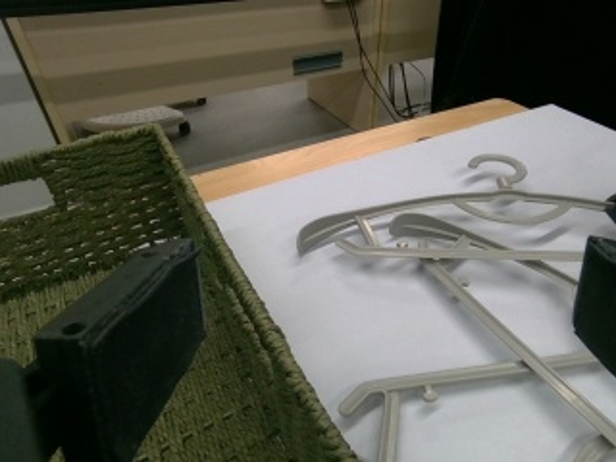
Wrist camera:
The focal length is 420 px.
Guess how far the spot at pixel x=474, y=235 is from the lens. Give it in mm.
Approx. 378 mm

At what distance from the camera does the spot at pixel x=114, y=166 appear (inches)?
Approx. 13.2 in

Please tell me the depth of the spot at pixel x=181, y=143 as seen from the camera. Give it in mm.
Approx. 1832 mm

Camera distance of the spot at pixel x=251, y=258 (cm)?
Approx. 38.8 cm

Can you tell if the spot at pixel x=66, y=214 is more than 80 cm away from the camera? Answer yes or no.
No

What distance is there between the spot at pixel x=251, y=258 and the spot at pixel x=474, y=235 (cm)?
Approx. 20.8 cm

